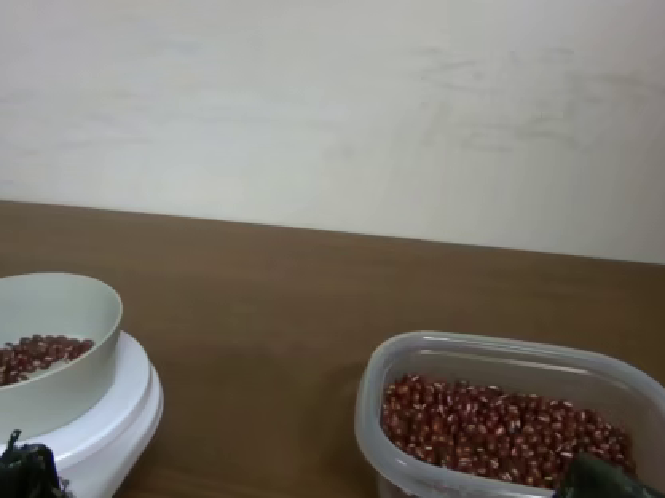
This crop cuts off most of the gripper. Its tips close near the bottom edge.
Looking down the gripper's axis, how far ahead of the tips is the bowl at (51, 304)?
23 cm

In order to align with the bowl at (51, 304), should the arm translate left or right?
Left

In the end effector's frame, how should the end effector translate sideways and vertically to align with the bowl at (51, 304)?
Left 18 cm; down 8 cm

